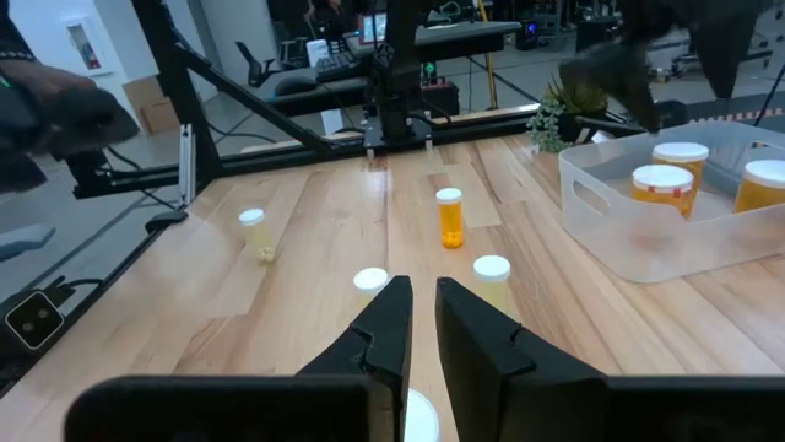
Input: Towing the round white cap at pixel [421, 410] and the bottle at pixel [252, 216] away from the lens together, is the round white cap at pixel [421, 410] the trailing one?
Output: Yes.
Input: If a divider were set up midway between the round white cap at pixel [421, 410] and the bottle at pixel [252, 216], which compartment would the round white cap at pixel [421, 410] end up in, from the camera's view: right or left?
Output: Right.
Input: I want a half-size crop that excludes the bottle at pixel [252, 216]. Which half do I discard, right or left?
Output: Left.
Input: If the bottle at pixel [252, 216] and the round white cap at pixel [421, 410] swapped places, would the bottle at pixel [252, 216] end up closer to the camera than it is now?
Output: Yes.
